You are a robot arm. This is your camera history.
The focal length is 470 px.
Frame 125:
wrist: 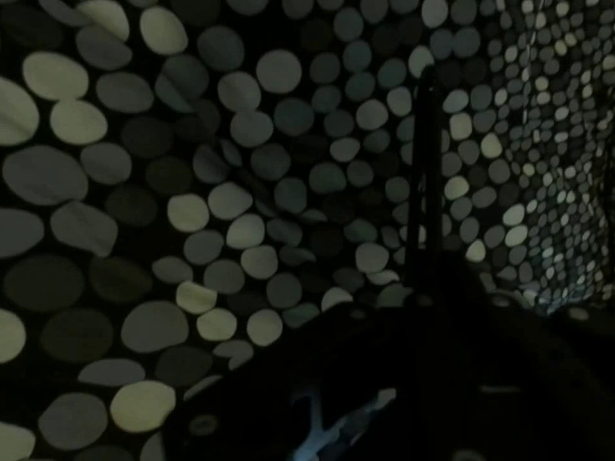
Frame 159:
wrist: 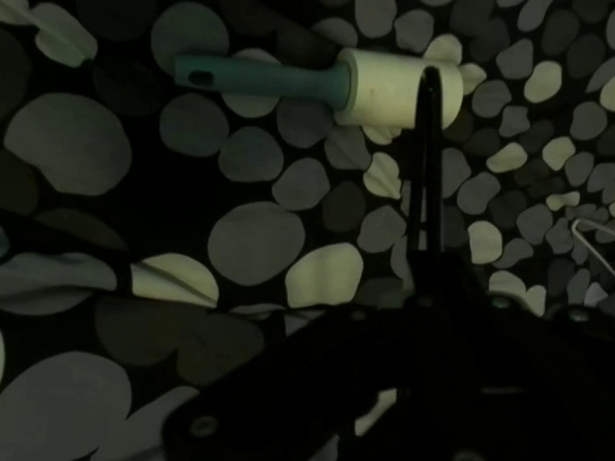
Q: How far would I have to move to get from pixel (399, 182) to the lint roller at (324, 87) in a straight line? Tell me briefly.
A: I get 0.131 m.
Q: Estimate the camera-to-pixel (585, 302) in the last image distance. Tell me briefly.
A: Looks like 0.628 m.
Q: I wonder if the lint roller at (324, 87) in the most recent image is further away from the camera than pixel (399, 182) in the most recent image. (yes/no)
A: No
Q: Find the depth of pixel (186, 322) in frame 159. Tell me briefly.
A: It's 0.415 m away.
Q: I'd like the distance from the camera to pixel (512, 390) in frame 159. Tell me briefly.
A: Its depth is about 0.094 m.
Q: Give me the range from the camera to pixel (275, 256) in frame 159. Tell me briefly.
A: Close to 0.444 m.
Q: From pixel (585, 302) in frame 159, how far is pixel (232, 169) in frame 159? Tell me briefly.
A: My estimate is 0.527 m.
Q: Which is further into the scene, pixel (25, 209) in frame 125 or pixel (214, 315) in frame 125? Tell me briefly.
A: Pixel (214, 315) in frame 125 is further.
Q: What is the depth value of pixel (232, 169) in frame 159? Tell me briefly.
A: Around 0.402 m.
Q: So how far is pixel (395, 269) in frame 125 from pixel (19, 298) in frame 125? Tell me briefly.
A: I get 0.274 m.
